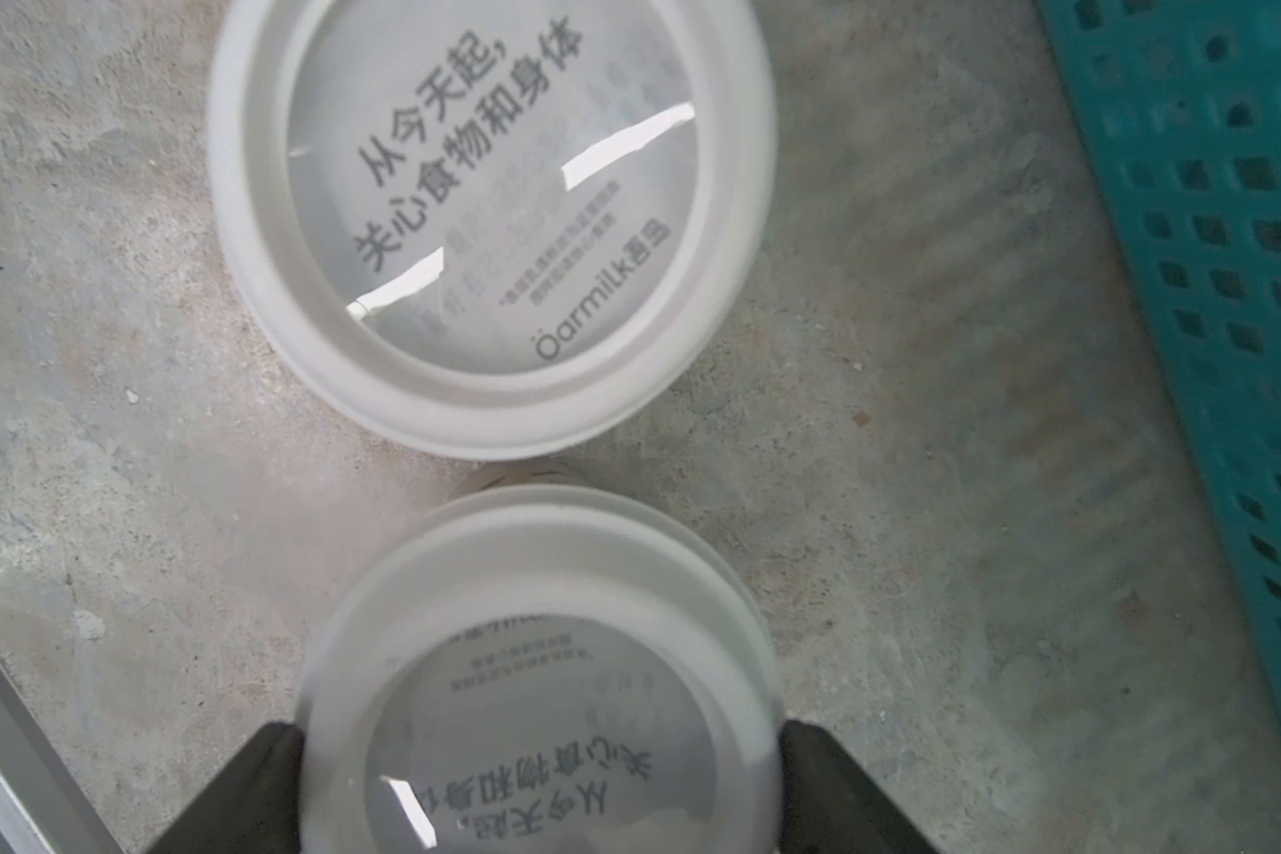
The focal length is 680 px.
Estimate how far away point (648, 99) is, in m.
0.08
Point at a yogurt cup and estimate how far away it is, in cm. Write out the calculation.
Pixel: (497, 98)
Opposite edges: (211, 182), (773, 101)
Size in pixels = sqrt((773 - 211)^2 + (182 - 101)^2) = 568 px
True size: about 6.5 cm
Depth = focal length * true size / size in pixels = 680 * 6.5 / 568 = 7.8 cm
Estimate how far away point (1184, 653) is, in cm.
17.9
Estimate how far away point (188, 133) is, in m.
0.15
